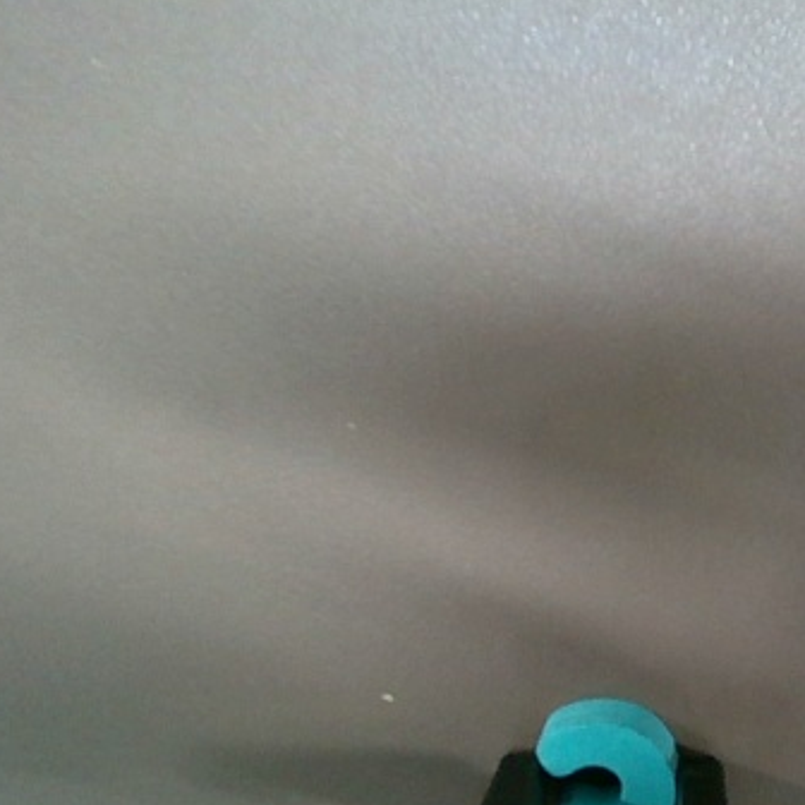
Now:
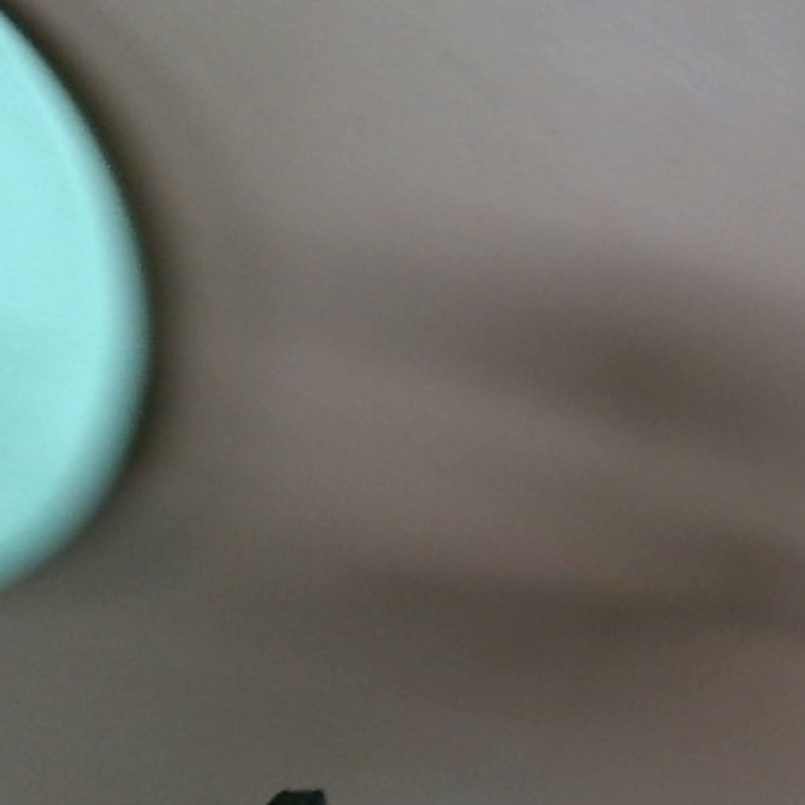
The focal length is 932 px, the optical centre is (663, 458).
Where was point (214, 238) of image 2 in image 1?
out of view
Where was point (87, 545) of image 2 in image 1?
out of view
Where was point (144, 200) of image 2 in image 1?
out of view
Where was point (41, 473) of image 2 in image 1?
out of view
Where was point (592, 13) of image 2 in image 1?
out of view
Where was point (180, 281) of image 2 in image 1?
out of view
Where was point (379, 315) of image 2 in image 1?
out of view
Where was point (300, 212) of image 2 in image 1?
out of view
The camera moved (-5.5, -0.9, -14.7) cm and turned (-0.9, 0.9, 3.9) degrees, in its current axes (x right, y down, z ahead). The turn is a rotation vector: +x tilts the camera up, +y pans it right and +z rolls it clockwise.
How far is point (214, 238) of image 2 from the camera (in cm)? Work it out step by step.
Match in image 1: out of view, so can't triangulate
Depth by eye: about 26.5 cm
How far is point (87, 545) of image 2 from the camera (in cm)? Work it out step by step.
Match in image 1: out of view, so can't triangulate
Depth by eye: about 29.2 cm
